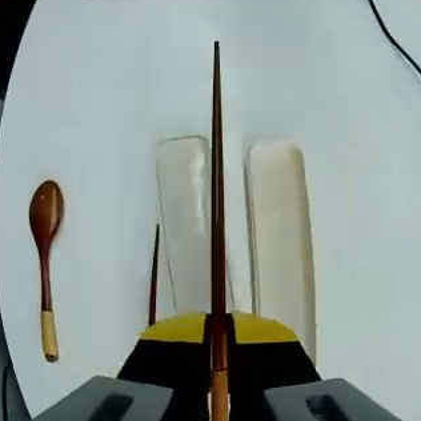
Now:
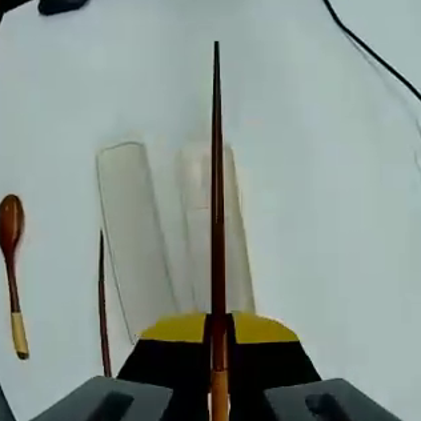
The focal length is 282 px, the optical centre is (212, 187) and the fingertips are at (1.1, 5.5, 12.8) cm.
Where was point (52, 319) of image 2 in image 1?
[89, 320]
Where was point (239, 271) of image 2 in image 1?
[301, 276]
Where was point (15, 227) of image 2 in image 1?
[53, 217]
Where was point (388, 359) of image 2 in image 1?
[412, 367]
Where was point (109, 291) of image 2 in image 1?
[162, 293]
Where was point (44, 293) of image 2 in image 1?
[81, 292]
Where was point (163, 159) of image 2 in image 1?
[231, 155]
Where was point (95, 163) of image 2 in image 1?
[153, 154]
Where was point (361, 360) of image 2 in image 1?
[390, 367]
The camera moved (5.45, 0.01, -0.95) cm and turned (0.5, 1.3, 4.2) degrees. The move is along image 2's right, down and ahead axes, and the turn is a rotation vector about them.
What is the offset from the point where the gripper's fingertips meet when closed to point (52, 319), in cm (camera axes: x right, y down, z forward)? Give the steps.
Match in image 1: (89, 320)
Lens distortion: too large to triangulate
Depth ≈ 23.0 cm
Right of the camera ≈ -16.2 cm
Down from the camera ≈ 13.4 cm
Offset = (right, down, depth) − fingertips = (-16.2, 13.4, 23.0) − (1.1, 5.5, 12.8) = (-17.3, 7.9, 10.2) cm
Between the fingers? no
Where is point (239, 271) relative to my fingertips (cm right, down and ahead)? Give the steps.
Match in image 1: (301, 276)
Lens distortion: too large to triangulate
Depth ≈ 23.7 cm
Right of the camera ≈ 2.4 cm
Down from the camera ≈ 7.3 cm
Offset = (right, down, depth) − fingertips = (2.4, 7.3, 23.7) − (1.1, 5.5, 12.8) = (1.3, 1.8, 10.9) cm
Between the fingers? no
